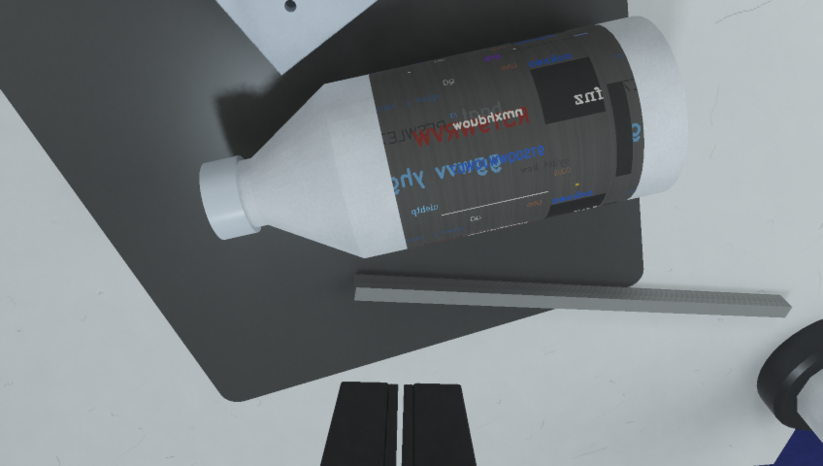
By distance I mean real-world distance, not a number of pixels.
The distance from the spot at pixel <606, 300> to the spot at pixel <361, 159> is 0.18 meters.
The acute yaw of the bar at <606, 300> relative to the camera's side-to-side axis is 9 deg.
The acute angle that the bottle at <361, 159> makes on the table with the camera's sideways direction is 10 deg.
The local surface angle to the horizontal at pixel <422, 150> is 32 deg.
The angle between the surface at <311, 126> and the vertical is 22 deg.
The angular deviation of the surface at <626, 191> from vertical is 59 deg.
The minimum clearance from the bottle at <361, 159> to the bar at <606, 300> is 0.05 meters.
